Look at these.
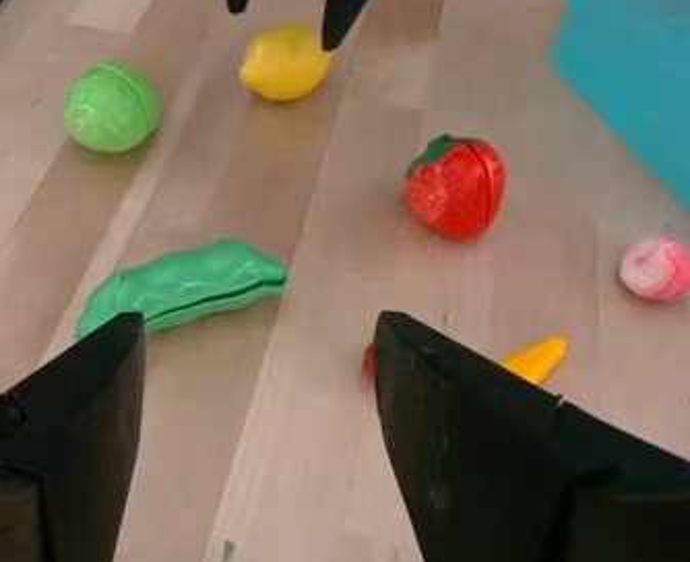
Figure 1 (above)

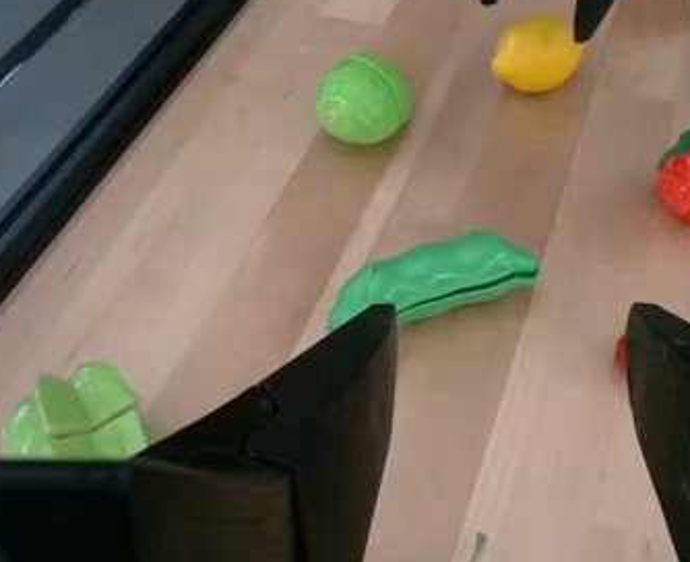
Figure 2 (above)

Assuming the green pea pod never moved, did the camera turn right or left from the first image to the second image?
Left
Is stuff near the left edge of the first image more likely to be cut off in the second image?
No
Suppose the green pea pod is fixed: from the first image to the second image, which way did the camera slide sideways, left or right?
Left
